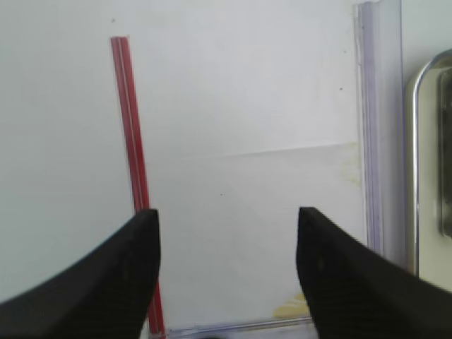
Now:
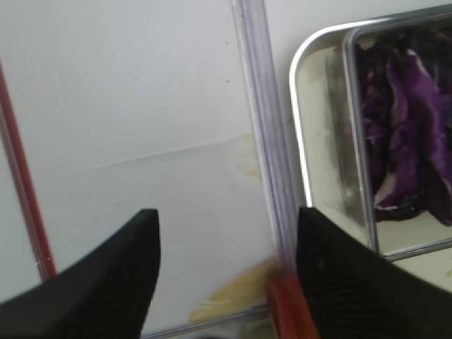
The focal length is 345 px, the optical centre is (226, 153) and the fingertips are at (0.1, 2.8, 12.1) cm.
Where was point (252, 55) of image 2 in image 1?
[367, 66]
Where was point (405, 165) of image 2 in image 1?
out of view
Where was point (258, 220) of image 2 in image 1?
[353, 227]
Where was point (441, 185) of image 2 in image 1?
out of view
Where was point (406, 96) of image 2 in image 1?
out of view
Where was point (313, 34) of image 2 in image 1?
[439, 50]
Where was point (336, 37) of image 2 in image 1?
out of view
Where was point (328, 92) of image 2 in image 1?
[437, 111]
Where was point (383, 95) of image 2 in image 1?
out of view
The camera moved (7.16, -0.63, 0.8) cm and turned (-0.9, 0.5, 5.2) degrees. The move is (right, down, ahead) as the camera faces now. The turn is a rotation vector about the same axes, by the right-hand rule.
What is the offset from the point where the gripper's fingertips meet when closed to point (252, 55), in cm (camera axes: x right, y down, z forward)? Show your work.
In image 1: (367, 66)
Lens distortion: small
With the camera's turn undone = (367, 66) rotated by (0.9, -0.5, -5.2) degrees = (355, 48)
Disparity in x = 355 - 252 = 103 px
Pixels from centre = 355 - 226 = 129 px
Depth = (focal length * move right - pixels from centre * move ahead) / disparity = (345 * 7.16 - 129 * 0.8) / 103 = (2470.2 - 103.2) / 103 = 2367 / 103 = 23.0 cm
Right of the camera = (x - centre x) * depth / focal length = (252 - 226) * 23.0 / 345 = 1.7 cm
Down from the camera = (y - centre y) * depth / focal length = (55 - 153) * 23.0 / 345 = -6.5 cm
From the fingertips = (right, down, depth) - fingertips = (1.7, -6.5, 23.0) - (0.1, 2.8, 12.1) = (1.6, -9.3, 10.9) cm
Between the fingers? no
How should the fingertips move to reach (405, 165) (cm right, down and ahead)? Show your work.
In image 1: out of view, so can't triangulate
Estimated depth ≈ 21.5 cm
Right of the camera ≈ 11.0 cm
Down from the camera ≈ 0.8 cm
From the fingertips = (right, down, depth) - fingertips = (11.0, 0.8, 21.5) - (0.1, 2.8, 12.1) = (10.9, -2.0, 9.4) cm
Between the fingers? no
